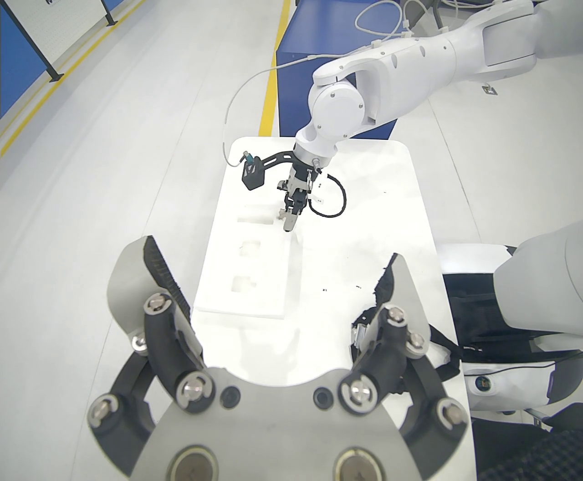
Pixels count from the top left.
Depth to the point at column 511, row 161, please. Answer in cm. 146.4 cm
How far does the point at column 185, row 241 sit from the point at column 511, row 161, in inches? 92.1 in
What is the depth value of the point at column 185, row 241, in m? 1.284 m
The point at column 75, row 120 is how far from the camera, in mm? 1859 mm
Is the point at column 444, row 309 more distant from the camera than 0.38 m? Yes
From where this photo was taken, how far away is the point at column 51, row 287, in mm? 1199 mm
